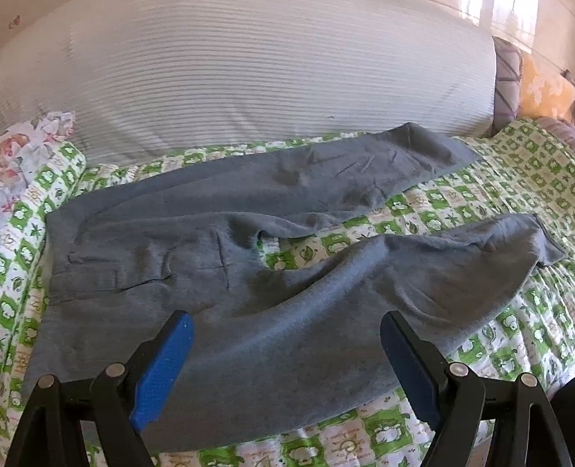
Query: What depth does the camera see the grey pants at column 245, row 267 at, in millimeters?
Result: It's 319 mm away.
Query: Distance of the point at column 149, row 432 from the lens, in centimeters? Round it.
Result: About 18 cm.
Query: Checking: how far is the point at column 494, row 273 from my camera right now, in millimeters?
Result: Depth: 282 mm.
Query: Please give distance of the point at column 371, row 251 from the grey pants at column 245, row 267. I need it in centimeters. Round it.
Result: approx 15 cm
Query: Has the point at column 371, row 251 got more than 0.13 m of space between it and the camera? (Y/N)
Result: Y
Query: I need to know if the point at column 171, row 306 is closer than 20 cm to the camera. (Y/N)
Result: N
